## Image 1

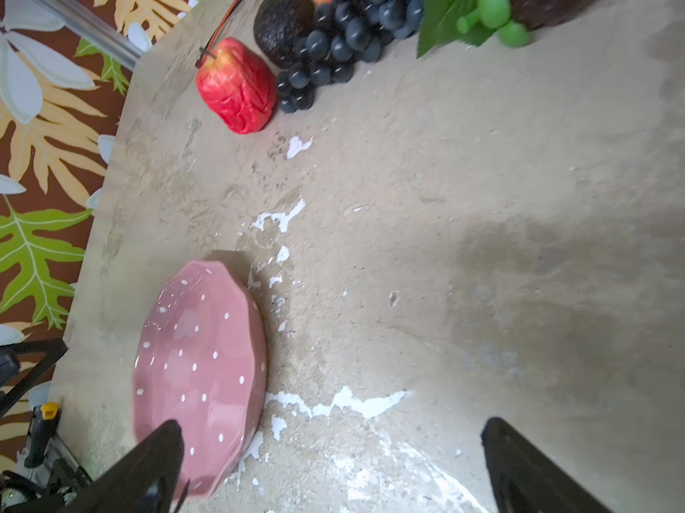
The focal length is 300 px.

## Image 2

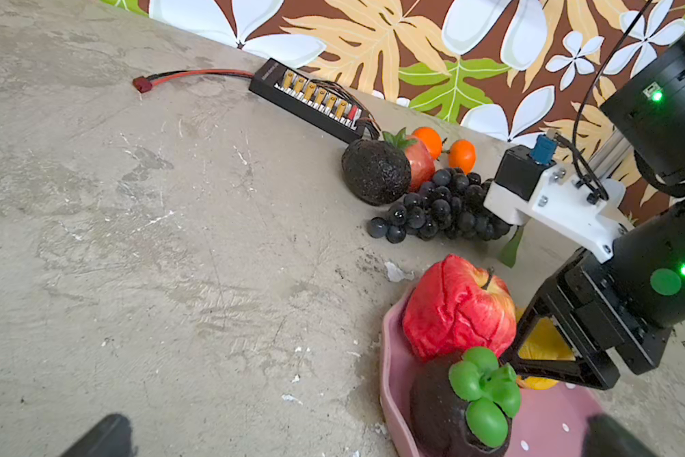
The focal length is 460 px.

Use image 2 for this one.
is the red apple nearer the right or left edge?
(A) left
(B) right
B
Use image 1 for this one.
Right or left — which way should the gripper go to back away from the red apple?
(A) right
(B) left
A
